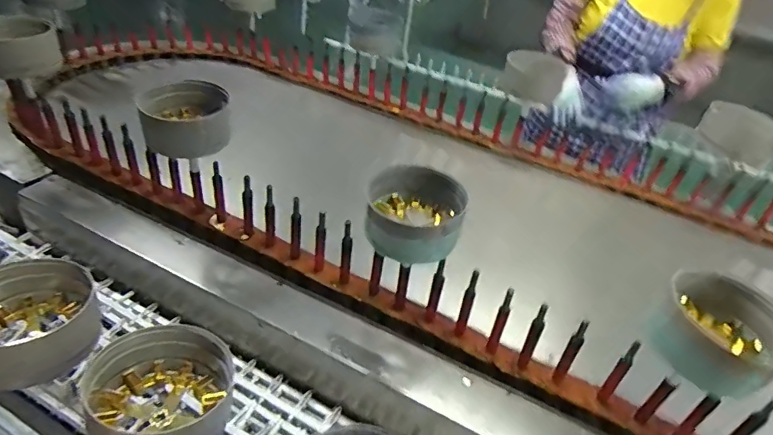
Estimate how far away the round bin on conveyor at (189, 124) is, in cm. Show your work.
Edges: (139, 119), (230, 119)
Actual span ≈ 14.7 cm
Span in the image = 230 − 139 = 91 px
Focal length ≈ 490 px
Distance from the camera = focal length × actual span / span in the image = 490 × 14.7 / 91 = 79.2 cm
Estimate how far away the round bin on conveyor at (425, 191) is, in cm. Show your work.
Edges: (365, 216), (465, 216)
Actual span ≈ 13.6 cm
Span in the image = 465 − 365 = 100 px
Distance from the camera = focal length × actual span / span in the image = 490 × 13.6 / 100 = 66.6 cm
